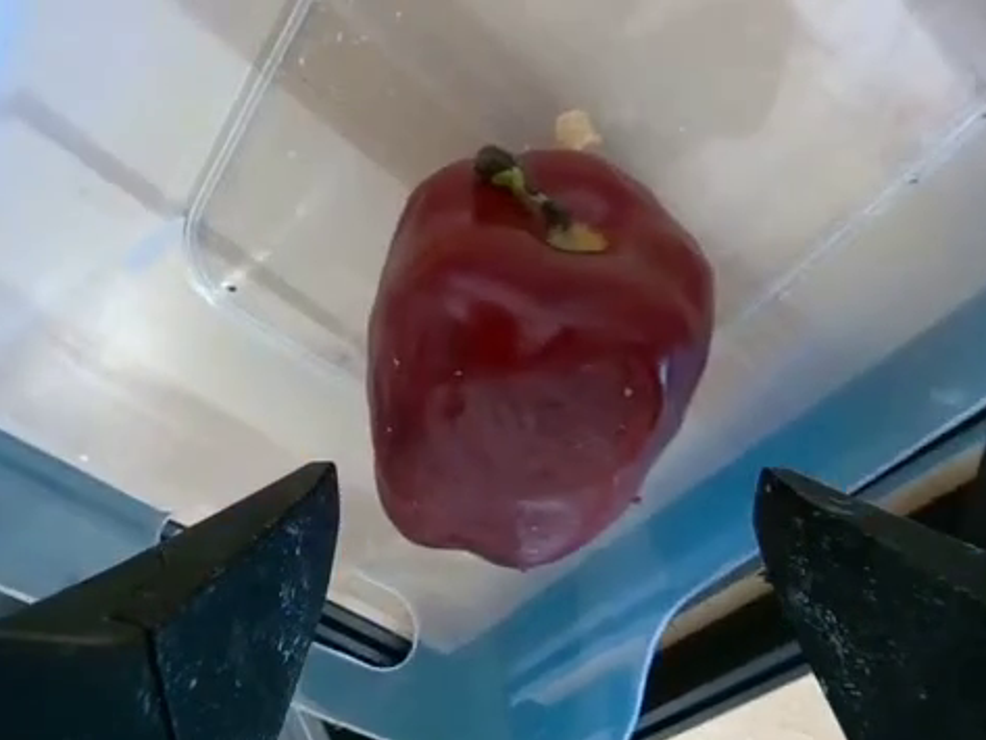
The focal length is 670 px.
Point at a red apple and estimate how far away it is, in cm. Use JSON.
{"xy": [540, 355], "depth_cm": 10.5}
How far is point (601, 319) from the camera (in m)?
0.10
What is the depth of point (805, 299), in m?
0.17
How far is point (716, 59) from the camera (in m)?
0.14
